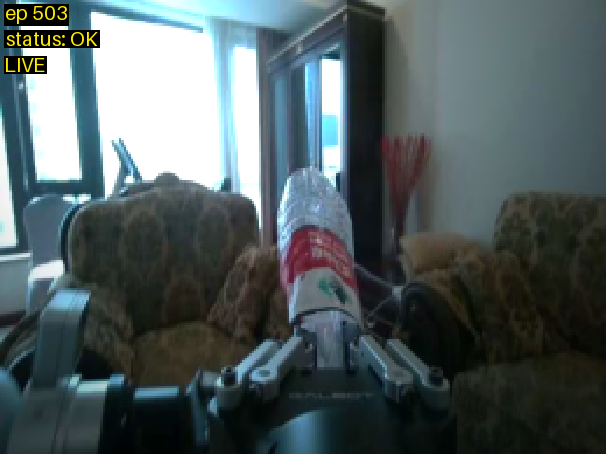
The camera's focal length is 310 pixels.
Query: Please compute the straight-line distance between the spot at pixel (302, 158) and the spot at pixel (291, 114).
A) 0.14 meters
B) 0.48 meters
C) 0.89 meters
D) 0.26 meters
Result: B) 0.48 meters
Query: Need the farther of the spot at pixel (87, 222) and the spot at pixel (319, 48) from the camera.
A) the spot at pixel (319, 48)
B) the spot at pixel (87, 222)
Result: A) the spot at pixel (319, 48)
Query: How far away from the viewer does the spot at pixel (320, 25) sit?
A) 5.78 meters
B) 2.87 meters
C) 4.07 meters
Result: B) 2.87 meters
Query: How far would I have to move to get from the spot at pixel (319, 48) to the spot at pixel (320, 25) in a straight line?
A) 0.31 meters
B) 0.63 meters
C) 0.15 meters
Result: C) 0.15 meters
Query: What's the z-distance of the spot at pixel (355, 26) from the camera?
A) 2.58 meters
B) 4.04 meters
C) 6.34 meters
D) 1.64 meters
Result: A) 2.58 meters
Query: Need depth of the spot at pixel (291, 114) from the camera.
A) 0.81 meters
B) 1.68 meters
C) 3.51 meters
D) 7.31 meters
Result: C) 3.51 meters
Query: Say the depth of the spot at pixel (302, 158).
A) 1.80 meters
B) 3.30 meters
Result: B) 3.30 meters
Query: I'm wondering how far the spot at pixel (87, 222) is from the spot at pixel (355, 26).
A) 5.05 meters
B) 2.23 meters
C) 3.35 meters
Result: B) 2.23 meters
